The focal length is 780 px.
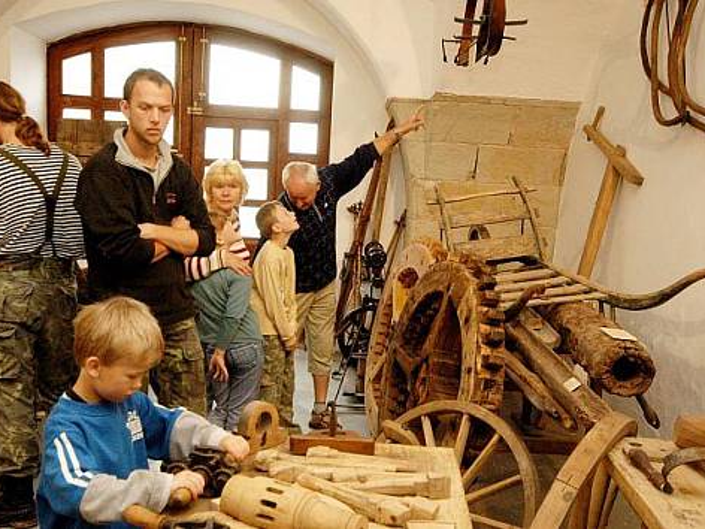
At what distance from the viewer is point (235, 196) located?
3.81 m

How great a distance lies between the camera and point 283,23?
6630 mm

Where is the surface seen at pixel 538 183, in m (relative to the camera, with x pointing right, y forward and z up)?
(1.41, 5.87, 0.62)

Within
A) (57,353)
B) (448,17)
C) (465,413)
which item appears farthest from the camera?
(448,17)

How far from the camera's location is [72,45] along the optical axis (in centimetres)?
706

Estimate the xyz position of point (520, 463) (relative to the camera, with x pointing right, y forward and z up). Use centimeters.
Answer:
(61, 283, -73)

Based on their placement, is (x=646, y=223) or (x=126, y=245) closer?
(x=126, y=245)

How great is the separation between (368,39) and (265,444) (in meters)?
4.65

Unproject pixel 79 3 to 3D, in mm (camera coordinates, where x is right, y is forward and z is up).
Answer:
(-2289, 6520, 2189)

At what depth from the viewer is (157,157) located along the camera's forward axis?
10.5ft

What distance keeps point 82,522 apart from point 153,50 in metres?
5.87

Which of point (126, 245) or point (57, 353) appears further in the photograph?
point (57, 353)

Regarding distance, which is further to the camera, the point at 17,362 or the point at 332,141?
the point at 332,141

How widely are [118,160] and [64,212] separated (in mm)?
546

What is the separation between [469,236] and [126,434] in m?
3.47

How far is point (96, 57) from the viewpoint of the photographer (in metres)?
7.07

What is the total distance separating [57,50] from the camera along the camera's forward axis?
23.2ft

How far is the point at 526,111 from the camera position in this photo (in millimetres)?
5673

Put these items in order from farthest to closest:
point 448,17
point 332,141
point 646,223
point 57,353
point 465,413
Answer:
point 332,141 → point 448,17 → point 646,223 → point 57,353 → point 465,413

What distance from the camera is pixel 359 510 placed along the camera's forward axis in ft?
5.61

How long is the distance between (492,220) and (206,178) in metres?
1.83

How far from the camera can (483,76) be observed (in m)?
5.54

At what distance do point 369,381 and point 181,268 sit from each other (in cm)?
160
